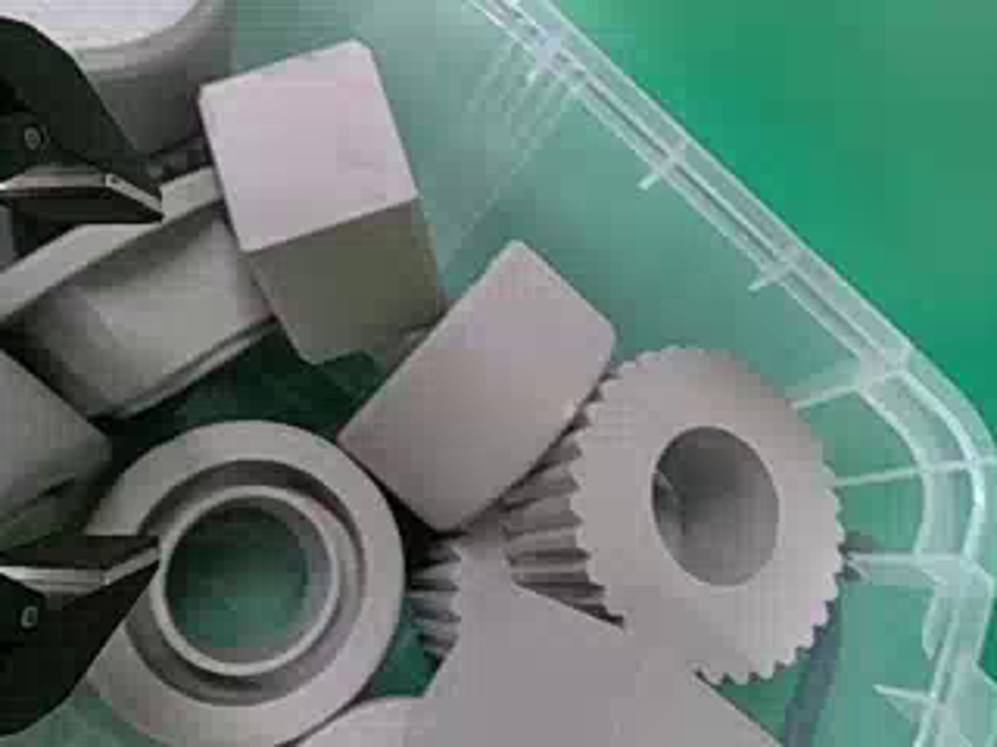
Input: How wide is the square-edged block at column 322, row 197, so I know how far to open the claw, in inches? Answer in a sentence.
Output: For the square-edged block at column 322, row 197, the width is 1.8 inches.
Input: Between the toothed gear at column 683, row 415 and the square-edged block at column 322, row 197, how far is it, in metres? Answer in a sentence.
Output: A straight line from the square-edged block at column 322, row 197 to the toothed gear at column 683, row 415 would be 0.129 metres long.
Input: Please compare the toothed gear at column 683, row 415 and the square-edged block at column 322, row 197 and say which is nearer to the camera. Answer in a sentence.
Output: Comparing the toothed gear at column 683, row 415 with the square-edged block at column 322, row 197, the nearer to the camera is the square-edged block.
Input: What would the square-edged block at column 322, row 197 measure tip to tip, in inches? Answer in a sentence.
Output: The longest visible dimension of the square-edged block at column 322, row 197 is 3.4 inches.
